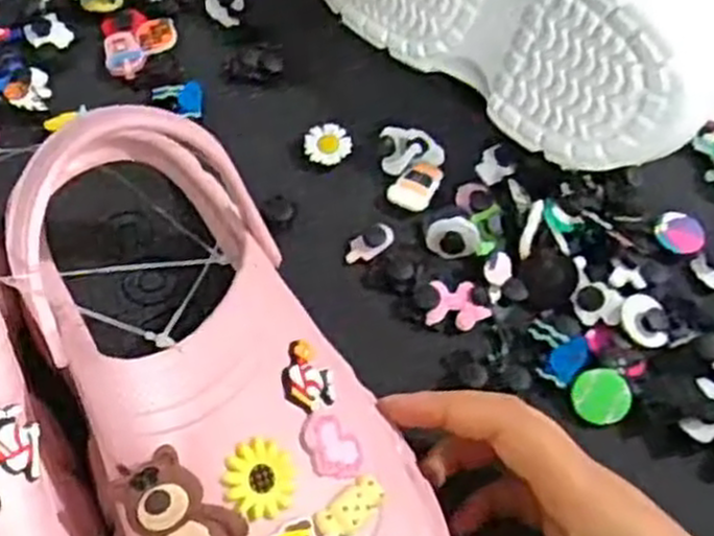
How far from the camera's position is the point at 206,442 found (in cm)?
24.1

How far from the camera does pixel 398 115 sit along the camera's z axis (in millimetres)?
444

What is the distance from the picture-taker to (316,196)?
0.41 metres

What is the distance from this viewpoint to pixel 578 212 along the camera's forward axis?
0.41 metres

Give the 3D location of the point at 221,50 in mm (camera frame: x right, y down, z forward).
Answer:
(-77, -122, 451)

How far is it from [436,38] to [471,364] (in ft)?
0.56

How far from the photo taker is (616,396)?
0.37 meters

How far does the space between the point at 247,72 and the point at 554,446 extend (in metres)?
0.26

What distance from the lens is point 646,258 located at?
0.41 metres

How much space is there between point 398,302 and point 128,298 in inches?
5.18

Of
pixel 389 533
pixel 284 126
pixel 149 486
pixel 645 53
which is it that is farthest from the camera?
pixel 284 126

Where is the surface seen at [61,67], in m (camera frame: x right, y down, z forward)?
(-0.166, -0.113, 0.435)

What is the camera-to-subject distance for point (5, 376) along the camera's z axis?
0.25 metres

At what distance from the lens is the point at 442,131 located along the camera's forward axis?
43.9cm

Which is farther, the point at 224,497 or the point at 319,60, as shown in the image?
the point at 319,60

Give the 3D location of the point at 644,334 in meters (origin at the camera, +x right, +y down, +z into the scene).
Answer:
(0.125, 0.030, 0.385)

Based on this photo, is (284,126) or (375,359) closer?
(375,359)

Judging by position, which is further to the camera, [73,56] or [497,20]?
[73,56]

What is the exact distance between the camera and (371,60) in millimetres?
456

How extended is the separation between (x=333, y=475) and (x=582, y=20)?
8.98 inches

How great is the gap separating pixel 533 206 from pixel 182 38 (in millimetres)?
213

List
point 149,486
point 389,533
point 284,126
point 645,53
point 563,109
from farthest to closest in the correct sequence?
point 284,126, point 563,109, point 645,53, point 389,533, point 149,486

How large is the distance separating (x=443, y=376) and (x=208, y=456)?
0.509 feet
